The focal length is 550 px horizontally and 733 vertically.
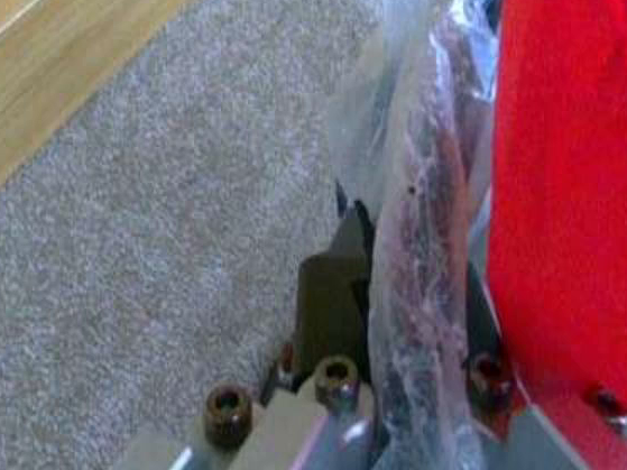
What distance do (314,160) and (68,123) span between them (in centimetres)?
15.1

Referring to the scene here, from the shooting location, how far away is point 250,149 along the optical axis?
353 mm

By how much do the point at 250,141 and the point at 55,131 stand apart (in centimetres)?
11.4

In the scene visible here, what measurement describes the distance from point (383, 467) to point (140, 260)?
9.51 inches

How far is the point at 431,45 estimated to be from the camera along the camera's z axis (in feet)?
0.425

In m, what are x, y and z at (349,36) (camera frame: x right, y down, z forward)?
(0.027, -0.109, 0.401)

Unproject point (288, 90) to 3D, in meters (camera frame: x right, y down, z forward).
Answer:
(-0.016, -0.074, 0.374)

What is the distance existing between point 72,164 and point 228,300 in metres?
0.107

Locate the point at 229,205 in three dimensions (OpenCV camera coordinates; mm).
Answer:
(-51, -13, 338)

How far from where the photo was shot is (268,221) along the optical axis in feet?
1.126

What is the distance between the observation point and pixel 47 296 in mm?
294

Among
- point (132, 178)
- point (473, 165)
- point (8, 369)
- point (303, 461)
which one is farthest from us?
point (132, 178)

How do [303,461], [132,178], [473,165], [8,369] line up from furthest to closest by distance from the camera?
1. [132,178]
2. [8,369]
3. [473,165]
4. [303,461]

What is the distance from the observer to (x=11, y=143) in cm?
28.8

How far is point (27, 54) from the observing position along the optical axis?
0.850 feet

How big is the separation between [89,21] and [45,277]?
0.105 metres

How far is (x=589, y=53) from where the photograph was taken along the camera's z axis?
0.080 m

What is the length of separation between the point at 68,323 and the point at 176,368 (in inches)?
2.33

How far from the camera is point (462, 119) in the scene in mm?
122

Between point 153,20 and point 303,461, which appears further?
point 153,20

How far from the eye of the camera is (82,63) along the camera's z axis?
0.301 metres

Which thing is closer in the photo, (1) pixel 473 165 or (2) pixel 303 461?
(2) pixel 303 461

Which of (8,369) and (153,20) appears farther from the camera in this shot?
(153,20)
